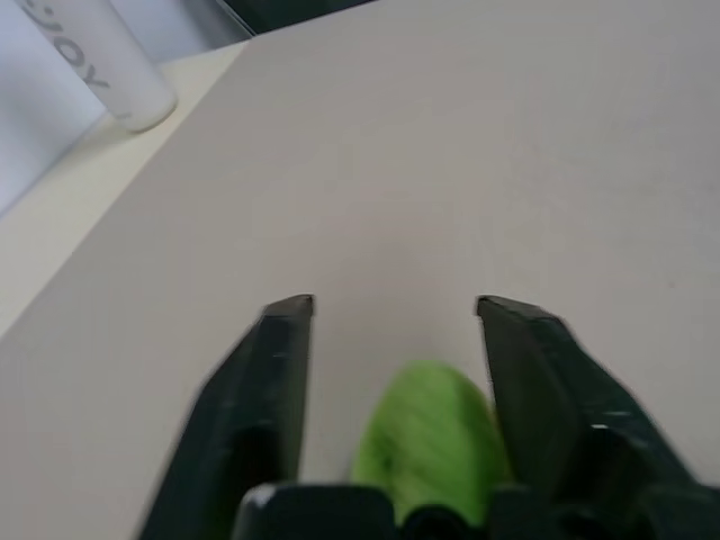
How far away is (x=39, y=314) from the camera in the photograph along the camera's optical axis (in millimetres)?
337

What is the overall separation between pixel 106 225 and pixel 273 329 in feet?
1.256

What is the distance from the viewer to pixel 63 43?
1.465ft

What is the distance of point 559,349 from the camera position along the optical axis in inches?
2.83

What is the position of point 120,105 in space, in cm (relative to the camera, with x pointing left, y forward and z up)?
(26.7, 49.7, 18.9)

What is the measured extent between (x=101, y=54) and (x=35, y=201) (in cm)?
18.6

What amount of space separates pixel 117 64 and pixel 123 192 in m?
0.150

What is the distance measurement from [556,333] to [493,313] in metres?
0.018

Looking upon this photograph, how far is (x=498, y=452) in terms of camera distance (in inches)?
3.47

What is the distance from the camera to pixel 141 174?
44.1 cm

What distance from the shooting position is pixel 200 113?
1.611 feet

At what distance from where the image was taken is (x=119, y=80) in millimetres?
475

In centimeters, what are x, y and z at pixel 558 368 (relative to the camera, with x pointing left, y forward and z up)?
(-3.1, 6.9, -1.5)

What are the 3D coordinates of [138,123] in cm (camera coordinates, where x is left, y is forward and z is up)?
(25.6, 51.5, 17.4)

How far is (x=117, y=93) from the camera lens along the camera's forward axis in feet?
1.590

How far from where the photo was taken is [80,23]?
436mm
